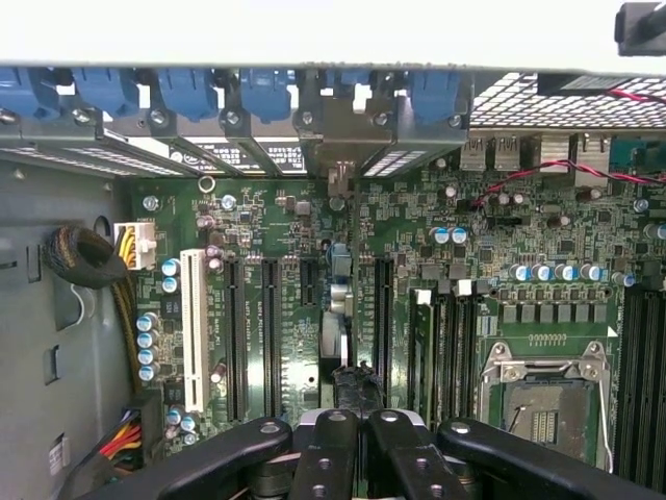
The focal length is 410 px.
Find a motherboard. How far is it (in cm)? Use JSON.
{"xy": [482, 311], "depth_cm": 23.0}
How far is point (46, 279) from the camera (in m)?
0.16
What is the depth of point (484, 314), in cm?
23.0
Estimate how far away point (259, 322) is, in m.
0.23
